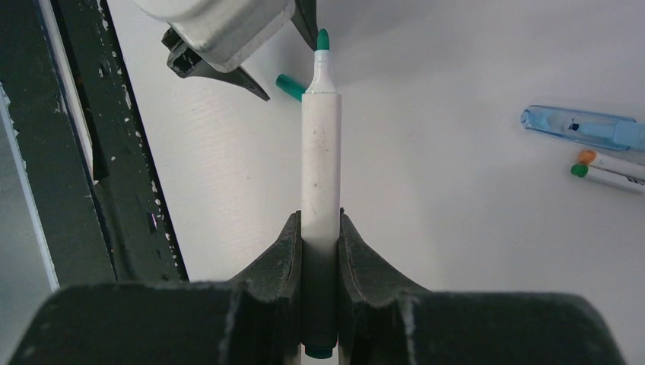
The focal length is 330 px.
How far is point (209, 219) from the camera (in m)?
0.299
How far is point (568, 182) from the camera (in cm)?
27.0
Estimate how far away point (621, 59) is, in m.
0.267
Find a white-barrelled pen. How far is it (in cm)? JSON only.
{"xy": [321, 152], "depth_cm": 10.3}
